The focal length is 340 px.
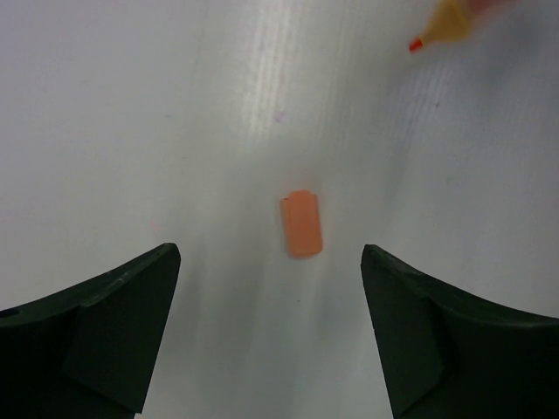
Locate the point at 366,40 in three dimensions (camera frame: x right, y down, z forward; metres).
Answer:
(0.053, -0.108, 0.211)

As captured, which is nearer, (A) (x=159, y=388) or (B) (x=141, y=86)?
(B) (x=141, y=86)

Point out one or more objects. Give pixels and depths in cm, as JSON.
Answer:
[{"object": "small flat orange block", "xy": [301, 224], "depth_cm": 21.9}]

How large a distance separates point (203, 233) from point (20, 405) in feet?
0.538

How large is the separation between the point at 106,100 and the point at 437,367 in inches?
8.72

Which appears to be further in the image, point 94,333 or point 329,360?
point 329,360

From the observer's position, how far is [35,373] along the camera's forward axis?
0.065 metres

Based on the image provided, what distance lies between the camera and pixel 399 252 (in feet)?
0.779

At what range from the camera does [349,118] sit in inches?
8.61

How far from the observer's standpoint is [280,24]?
0.207m

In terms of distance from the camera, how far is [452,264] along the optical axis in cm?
24.1

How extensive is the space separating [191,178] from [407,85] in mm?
151

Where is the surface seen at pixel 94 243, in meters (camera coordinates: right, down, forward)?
(-0.124, 0.020, 0.224)

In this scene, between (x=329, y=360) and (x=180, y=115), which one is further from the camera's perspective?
(x=329, y=360)

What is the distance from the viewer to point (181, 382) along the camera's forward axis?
0.246 meters

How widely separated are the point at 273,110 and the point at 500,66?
15.0 cm

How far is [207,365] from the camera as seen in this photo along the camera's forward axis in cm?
24.5

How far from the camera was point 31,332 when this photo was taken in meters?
0.064
